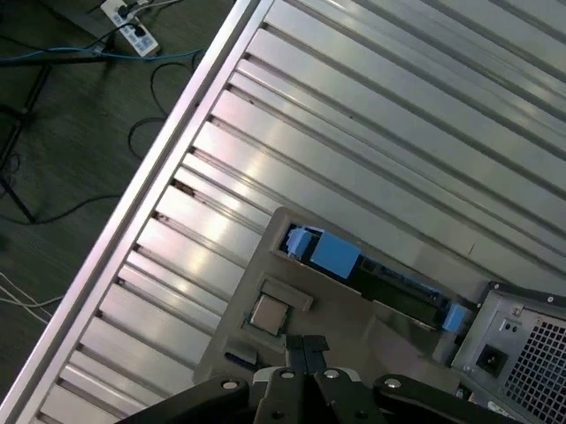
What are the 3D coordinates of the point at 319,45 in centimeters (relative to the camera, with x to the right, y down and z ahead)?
(4.3, -18.9, 38.7)

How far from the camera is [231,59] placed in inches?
15.05

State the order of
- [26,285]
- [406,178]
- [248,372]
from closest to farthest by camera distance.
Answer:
1. [248,372]
2. [406,178]
3. [26,285]

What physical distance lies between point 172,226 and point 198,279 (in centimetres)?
6.4

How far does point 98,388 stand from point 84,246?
953 millimetres

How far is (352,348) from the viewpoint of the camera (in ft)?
1.203

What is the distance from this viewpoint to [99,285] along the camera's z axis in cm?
36.8

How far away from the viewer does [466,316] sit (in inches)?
14.97

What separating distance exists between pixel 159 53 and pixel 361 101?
108.1 cm

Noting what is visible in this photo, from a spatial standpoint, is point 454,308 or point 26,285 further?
point 26,285

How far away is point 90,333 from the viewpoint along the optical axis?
36.6cm

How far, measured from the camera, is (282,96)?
385mm

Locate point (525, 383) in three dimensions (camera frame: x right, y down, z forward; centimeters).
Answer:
(20.5, 14.1, 29.1)

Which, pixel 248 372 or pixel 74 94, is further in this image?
pixel 74 94

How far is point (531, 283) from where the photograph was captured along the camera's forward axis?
383mm

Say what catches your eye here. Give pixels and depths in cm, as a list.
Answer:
- disk (334, 253): 21.8 cm

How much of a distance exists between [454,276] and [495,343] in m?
0.075

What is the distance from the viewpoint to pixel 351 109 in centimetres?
38.5
